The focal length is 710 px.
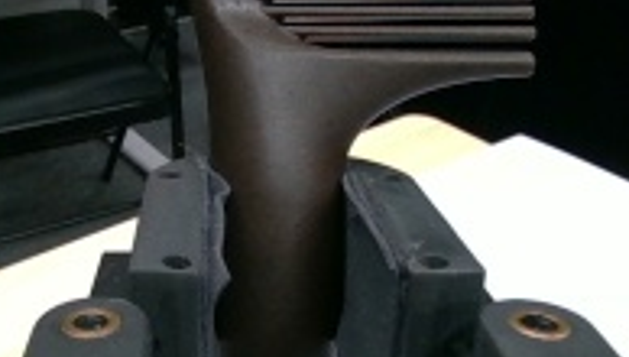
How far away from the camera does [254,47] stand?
9.8 cm

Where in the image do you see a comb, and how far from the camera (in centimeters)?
(303, 154), 9.9 centimeters

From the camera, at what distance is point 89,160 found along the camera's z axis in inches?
64.90

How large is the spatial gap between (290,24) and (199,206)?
0.030 metres

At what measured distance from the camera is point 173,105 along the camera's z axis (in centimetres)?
114.6

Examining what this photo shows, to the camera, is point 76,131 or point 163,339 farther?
point 76,131

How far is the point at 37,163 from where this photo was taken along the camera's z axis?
5.283ft

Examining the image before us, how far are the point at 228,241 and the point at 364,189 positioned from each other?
21 mm

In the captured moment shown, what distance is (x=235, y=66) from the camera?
0.098m

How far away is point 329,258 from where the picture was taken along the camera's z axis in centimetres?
10.1

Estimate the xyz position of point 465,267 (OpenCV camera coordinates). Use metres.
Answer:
(0.017, 0.010, 0.081)

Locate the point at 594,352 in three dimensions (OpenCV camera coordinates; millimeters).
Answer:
(27, 17, 72)

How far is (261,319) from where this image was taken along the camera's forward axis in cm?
9.8

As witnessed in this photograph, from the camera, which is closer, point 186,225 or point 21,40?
point 186,225

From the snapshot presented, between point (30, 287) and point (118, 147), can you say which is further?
point (118, 147)

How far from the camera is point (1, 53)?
113.4 cm

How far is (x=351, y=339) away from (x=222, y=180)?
29 millimetres
